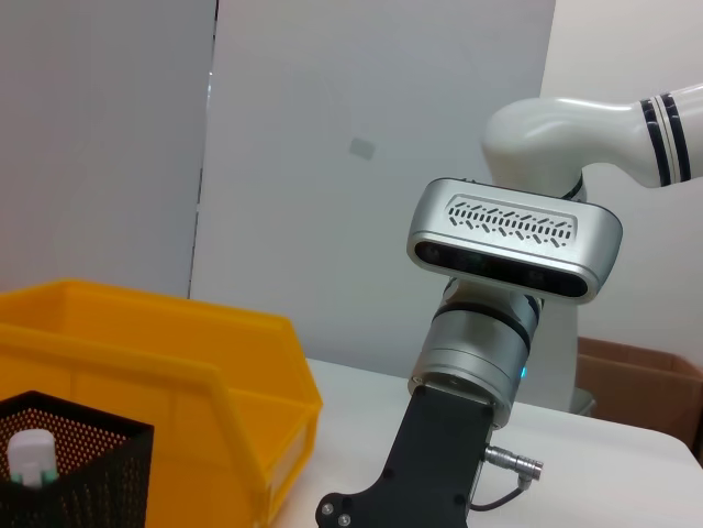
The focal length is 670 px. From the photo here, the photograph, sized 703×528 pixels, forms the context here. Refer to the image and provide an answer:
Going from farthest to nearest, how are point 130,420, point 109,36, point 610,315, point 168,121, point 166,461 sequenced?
1. point 610,315
2. point 168,121
3. point 109,36
4. point 166,461
5. point 130,420

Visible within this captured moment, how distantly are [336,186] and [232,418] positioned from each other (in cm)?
50.6

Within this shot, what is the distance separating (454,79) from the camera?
80.1 cm

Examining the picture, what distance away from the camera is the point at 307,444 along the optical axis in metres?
0.481

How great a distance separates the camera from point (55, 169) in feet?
1.884

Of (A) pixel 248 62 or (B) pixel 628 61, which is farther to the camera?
(B) pixel 628 61

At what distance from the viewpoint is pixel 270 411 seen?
494 millimetres

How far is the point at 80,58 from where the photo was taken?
0.581 metres

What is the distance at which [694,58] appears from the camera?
2.349 m

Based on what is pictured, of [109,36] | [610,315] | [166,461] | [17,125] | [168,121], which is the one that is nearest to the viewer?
[166,461]

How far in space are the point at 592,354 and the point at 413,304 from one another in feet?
6.764

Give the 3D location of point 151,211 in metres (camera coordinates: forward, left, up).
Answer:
(0.742, 0.213, 0.061)

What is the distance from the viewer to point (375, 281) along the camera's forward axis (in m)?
0.849

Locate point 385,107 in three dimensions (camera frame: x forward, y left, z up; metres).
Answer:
(0.814, -0.050, 0.194)

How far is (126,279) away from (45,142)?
199mm

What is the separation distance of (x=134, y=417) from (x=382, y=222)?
50.5cm

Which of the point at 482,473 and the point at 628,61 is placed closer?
the point at 482,473

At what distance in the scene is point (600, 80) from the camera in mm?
2397

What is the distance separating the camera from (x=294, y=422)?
0.488 metres

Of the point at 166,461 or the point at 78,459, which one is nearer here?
the point at 78,459

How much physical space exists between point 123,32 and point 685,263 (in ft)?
8.365

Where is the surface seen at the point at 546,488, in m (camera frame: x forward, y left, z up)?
(0.553, -0.166, -0.182)

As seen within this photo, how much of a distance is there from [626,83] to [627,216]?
1.750 feet
